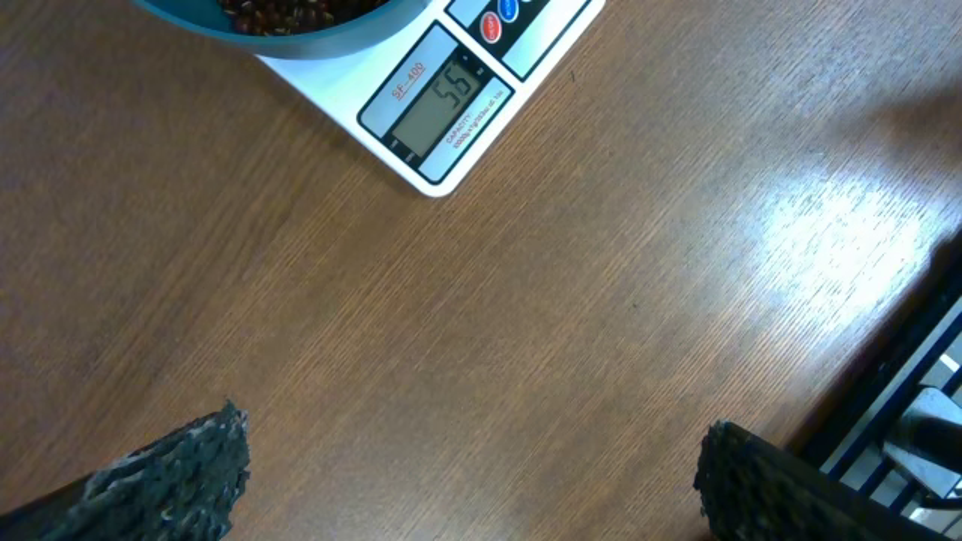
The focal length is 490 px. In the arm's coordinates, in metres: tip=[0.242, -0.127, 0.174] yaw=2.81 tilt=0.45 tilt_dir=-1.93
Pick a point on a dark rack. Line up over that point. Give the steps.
Dark rack: at (877, 403)
Where the gripper would land: (474, 327)
Gap right in the image ≈ 0.231 m
Gap up in the image ≈ -0.040 m
Image right, in the arm's axes = (cos(yaw), sin(yaw)) = (cos(2.81), sin(2.81)) = (-0.946, 0.326)
Image up, in the arm's axes = (-sin(yaw), cos(yaw)) = (-0.326, -0.946)
Move = gap right * image right + gap up * image up = 0.231 * (-0.946, 0.326) + (-0.040) * (-0.326, -0.946) = (-0.205, 0.113) m
New position = tip + move = (0.242, -0.127) + (-0.205, 0.113) = (0.037, -0.014) m
Distance to move = sqrt((-0.205)^2 + 0.113^2) = 0.234 m
Lined up before moving (within 0.02 m)? 0.234 >= 0.02, so no
